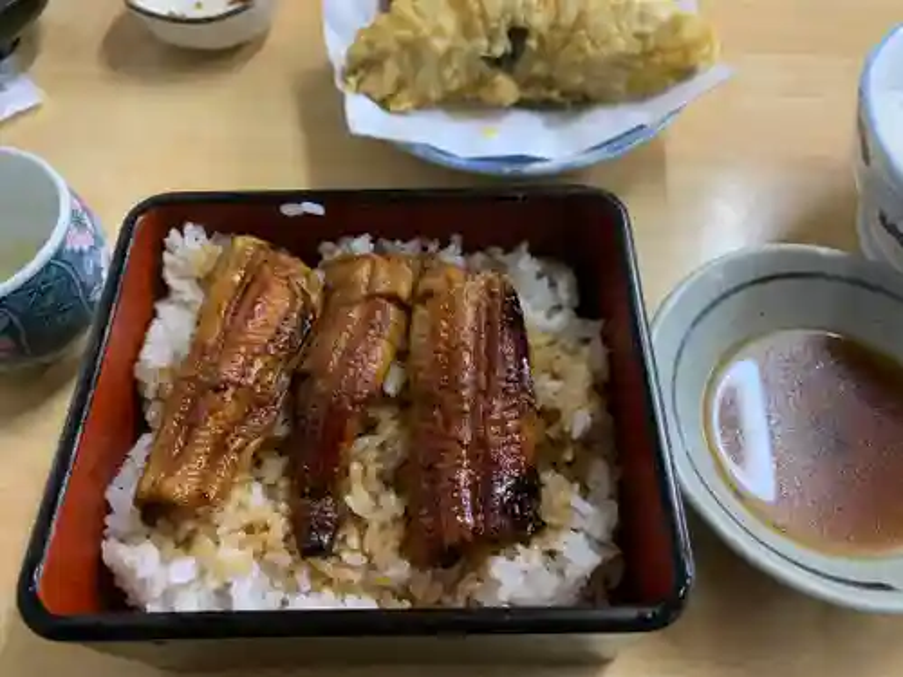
Q1. For my lab report, what is the width of the white rice? Give it in m. Just the number.
A1. 0.125

Q2. For my lab report, what is the width of the grilled eel fillet at (468, 419)? Give it in m. Just the number.
A2. 0.030

